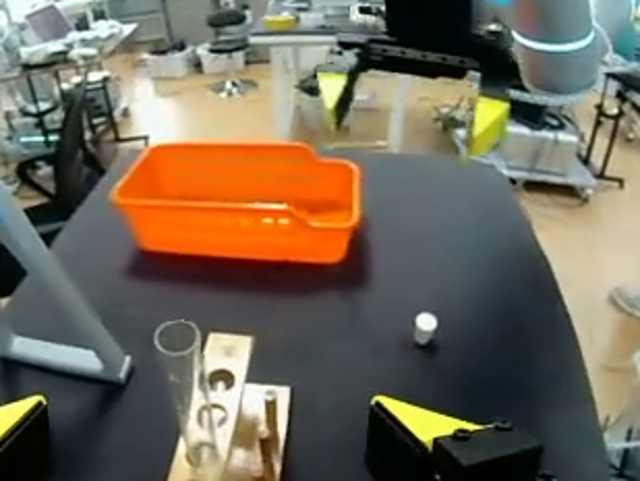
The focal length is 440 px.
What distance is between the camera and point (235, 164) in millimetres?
601

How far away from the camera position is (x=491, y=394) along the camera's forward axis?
39.4 cm

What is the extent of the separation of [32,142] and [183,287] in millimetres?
2446

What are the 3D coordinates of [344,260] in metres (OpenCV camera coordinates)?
(0.031, 0.024, 0.539)

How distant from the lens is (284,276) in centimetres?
51.5

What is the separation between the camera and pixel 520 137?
198.1 centimetres

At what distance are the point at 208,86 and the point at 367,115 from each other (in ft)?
4.31

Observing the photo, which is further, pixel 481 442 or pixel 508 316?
pixel 508 316

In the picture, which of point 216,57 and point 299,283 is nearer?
point 299,283

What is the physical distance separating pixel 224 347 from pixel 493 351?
0.29 m

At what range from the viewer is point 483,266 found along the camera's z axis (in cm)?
53.8

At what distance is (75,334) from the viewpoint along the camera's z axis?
16.74 inches

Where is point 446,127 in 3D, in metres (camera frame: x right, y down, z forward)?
(0.811, -0.683, 2.609)

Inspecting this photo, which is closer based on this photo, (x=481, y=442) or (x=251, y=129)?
(x=481, y=442)

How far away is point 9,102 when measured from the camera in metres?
3.00

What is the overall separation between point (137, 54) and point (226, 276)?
472.9 centimetres

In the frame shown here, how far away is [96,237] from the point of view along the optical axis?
55.9 cm

